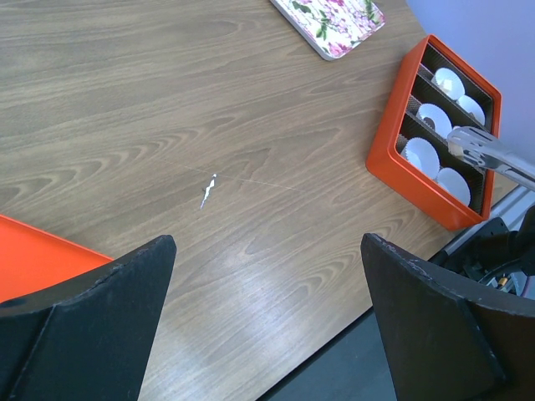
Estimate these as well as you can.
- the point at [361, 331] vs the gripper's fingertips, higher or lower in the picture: Lower
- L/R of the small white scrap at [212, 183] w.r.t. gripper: Left
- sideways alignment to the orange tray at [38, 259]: Left: 21 centimetres
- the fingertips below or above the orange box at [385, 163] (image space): Below
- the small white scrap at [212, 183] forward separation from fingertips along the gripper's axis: 19 centimetres
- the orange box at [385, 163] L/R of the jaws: Right
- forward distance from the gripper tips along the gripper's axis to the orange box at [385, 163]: 27 centimetres
